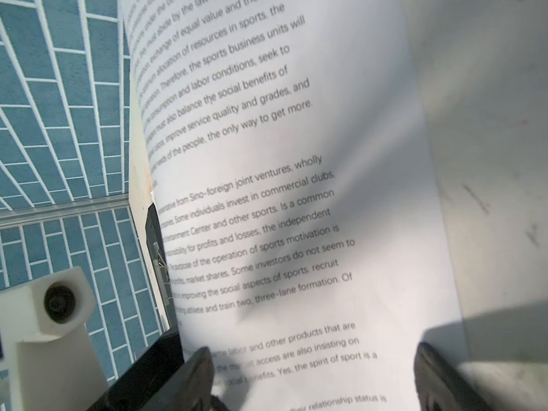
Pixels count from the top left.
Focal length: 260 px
gripper lateral delta to the paper at x=274, y=74: left 11 mm
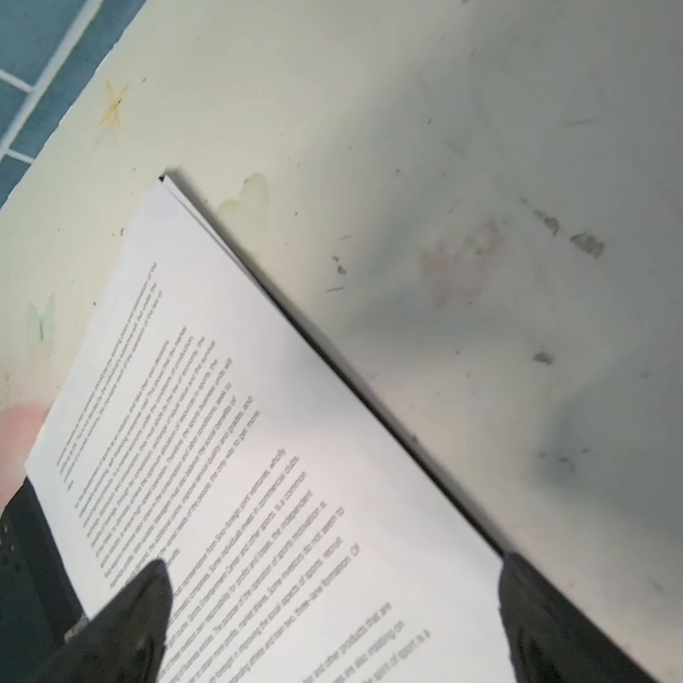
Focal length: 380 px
gripper lateral delta to the paper at x=212, y=456: left 52 mm
